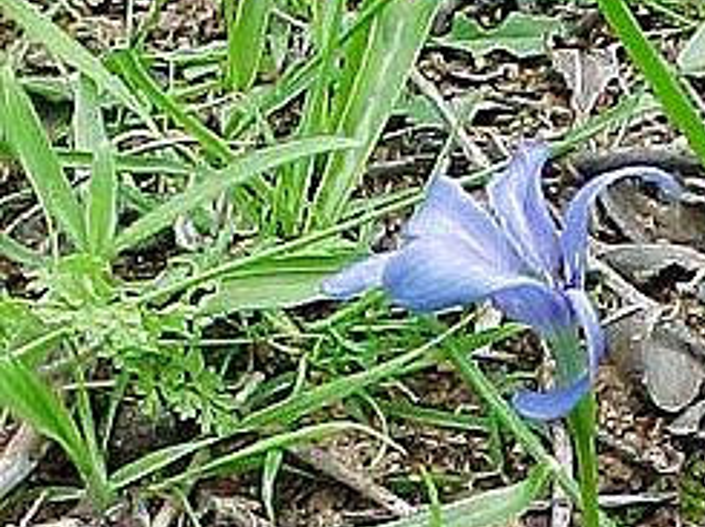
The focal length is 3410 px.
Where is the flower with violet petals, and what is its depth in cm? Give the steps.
Pixel: (505, 266)
Endpoints: (349, 266), (594, 306)
Apparent size = √((594 − 349)² + (306 − 266)²) = 248 px
Physical size ≈ 3.5 cm
Distance = focal length × physical size / apparent size = 3410 × 3.5 / 248 = 48.1 cm
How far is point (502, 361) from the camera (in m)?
0.67
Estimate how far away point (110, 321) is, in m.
0.62
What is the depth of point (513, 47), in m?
0.74
